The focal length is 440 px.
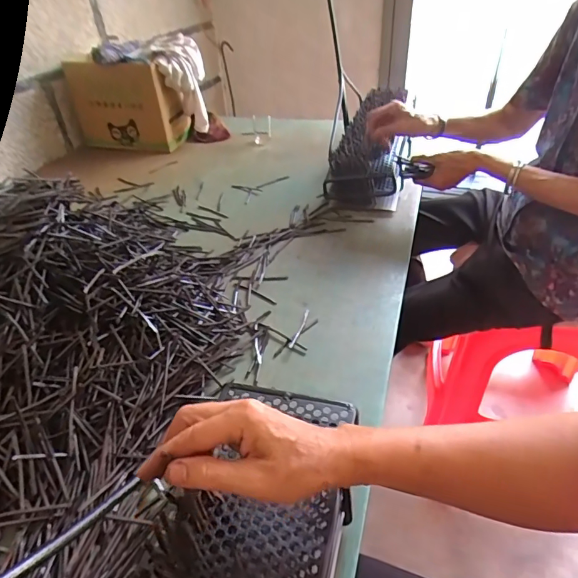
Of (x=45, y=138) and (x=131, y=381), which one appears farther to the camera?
(x=45, y=138)

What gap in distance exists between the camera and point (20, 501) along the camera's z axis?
45.5 centimetres

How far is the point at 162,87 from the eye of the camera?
124.6 cm

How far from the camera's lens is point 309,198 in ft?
3.342

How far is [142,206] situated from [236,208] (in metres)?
0.216

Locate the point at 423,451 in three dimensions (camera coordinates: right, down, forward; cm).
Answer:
(9.5, 11.5, 31.2)

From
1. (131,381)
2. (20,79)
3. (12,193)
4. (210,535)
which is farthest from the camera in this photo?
(20,79)

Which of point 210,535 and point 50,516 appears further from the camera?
point 50,516

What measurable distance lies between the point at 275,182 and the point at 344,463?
91.1 centimetres

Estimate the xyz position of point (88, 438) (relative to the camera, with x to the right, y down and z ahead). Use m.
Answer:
(-0.229, 0.170, 0.501)

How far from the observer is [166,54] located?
1.202 metres

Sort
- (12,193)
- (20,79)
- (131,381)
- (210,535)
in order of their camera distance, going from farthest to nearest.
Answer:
(20,79) → (12,193) → (131,381) → (210,535)

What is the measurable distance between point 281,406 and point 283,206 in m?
0.635

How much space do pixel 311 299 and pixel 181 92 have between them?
89.1 cm

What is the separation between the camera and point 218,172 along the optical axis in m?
1.198

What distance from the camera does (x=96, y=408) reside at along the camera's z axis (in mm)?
516

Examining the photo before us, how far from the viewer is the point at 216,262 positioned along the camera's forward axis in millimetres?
812

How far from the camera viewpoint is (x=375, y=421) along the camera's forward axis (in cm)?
51.4

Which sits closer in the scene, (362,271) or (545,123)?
(362,271)

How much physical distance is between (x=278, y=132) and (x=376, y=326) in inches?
34.88

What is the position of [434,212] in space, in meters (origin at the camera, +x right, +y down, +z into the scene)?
(0.369, -0.194, 1.112)

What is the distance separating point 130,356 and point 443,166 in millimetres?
633

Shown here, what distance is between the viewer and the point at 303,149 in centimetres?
131.1
